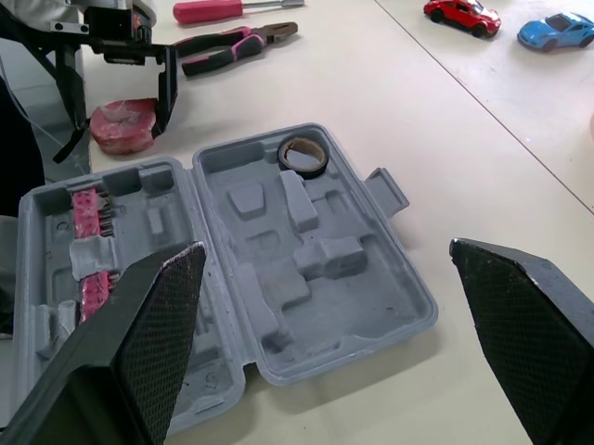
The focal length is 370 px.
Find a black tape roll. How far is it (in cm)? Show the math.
Pixel: (303, 146)
Opposite edges: (279, 147), (326, 166)
Size in the image = sqrt((326 - 279)^2 + (166 - 147)^2) = 51 px
Actual size ≈ 4.5 cm
Depth = focal length * actual size / size in the image = 370 * 4.5 / 51 = 32.6 cm
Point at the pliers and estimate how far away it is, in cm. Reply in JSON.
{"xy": [246, 41], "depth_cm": 41.5}
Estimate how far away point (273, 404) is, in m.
0.21
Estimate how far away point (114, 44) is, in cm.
30.4
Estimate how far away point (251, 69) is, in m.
0.41
